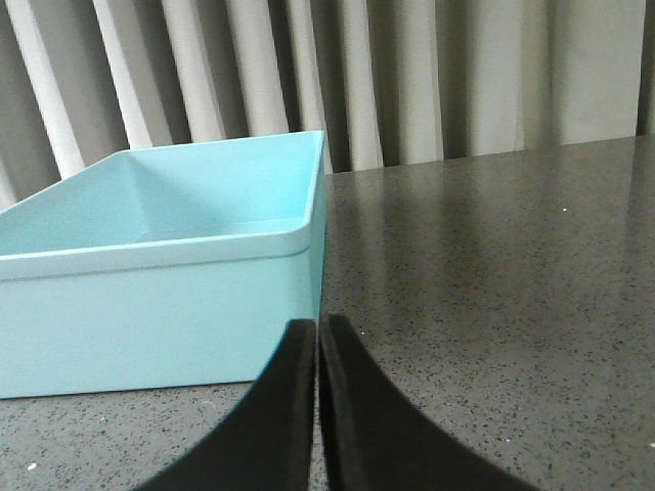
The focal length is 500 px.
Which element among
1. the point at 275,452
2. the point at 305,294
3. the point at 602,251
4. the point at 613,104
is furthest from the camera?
the point at 613,104

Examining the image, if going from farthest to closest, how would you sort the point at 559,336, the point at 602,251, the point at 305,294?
1. the point at 602,251
2. the point at 559,336
3. the point at 305,294

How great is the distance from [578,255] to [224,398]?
313 mm

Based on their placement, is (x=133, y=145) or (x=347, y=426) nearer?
(x=347, y=426)

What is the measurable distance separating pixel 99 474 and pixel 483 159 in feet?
2.109

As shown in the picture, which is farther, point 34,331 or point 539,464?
point 34,331

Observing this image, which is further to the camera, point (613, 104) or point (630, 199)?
point (613, 104)

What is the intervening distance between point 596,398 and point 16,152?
2.655 feet

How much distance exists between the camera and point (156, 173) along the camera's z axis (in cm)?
57.8

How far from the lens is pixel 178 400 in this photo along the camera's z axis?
30.8 cm

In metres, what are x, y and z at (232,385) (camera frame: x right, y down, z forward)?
(-0.060, 0.102, 0.315)

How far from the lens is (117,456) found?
27.2 centimetres

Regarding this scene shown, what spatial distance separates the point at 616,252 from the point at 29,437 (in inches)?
17.66

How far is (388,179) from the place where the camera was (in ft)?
2.342

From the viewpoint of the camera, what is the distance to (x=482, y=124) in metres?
0.764

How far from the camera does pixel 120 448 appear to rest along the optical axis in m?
0.277

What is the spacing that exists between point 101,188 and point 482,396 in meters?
0.413

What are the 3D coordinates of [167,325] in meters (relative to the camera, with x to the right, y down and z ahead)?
(-0.094, 0.060, 0.295)

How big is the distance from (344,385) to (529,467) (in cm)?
19.7

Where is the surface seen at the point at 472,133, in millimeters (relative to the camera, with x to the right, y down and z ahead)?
(222, -138, 776)

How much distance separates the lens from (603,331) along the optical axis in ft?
1.067

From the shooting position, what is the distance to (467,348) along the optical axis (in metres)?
0.326

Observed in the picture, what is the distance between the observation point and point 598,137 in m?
0.771
